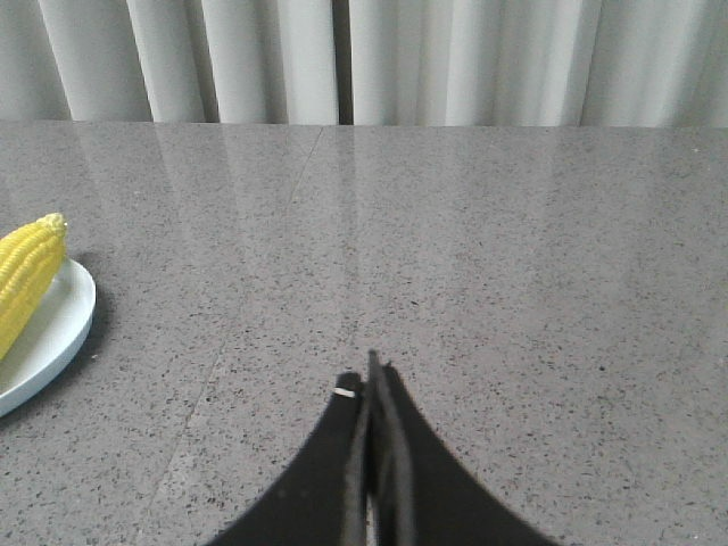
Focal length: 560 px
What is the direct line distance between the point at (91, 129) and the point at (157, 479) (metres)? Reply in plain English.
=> distance from the point at (91, 129) to the point at (157, 479) is roughly 0.562 m
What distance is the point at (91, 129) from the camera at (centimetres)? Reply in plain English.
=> The z-distance from the camera to the point at (91, 129) is 71.3 cm.
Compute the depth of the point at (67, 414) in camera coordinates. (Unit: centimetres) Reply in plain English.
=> The point at (67, 414) has a depth from the camera of 32.2 cm.
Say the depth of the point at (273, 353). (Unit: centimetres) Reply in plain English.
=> Relative to the camera, the point at (273, 353) sits at a depth of 35.9 cm.
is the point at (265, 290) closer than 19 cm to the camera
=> Nope
